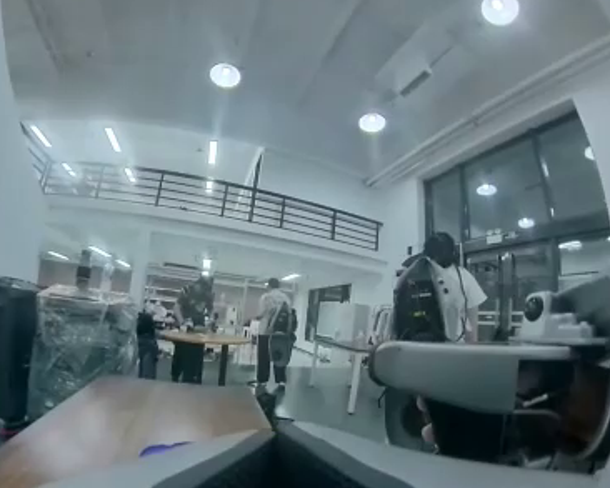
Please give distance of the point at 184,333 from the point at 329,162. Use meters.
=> 6.04 m.
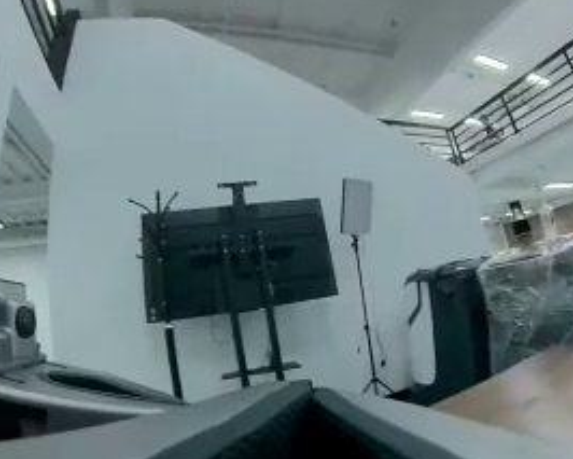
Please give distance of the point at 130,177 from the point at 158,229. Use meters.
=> 0.72 m.
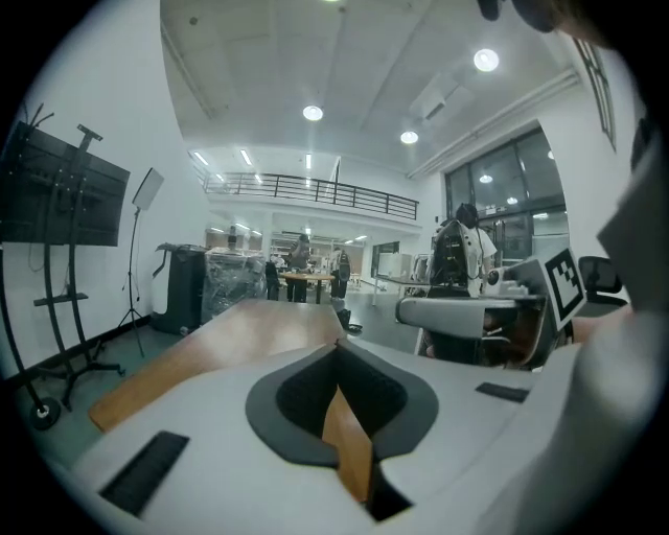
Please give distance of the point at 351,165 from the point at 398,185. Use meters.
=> 2.18 m.
